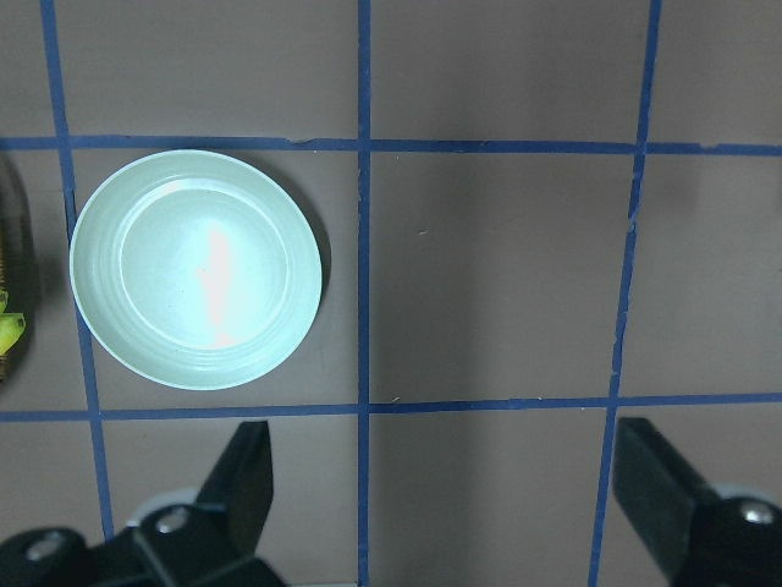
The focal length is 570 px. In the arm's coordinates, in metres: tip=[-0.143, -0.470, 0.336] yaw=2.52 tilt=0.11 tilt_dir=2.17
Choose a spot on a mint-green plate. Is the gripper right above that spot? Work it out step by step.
Mint-green plate: at (197, 267)
Going straight down, the gripper lands at: (382, 241)
Error right in the picture: about -0.155 m
Error up in the picture: about -0.015 m
Picture right, in the arm's axes = (cos(yaw), sin(yaw)) = (cos(2.52), sin(2.52)) = (-0.813, 0.582)
Picture up, in the arm's axes = (-sin(yaw), cos(yaw)) = (-0.582, -0.813)
Move = error right * picture right + error up * picture up = -0.155 * (-0.813, 0.582) + (-0.015) * (-0.582, -0.813) = (0.135, -0.078) m
Target = tip + move = (-0.143, -0.470) + (0.135, -0.078) = (-0.008, -0.548) m
Distance to move = sqrt(0.135^2 + (-0.078)^2) = 0.156 m
Lined up (within 0.02 m)? 0.156 >= 0.02, so no
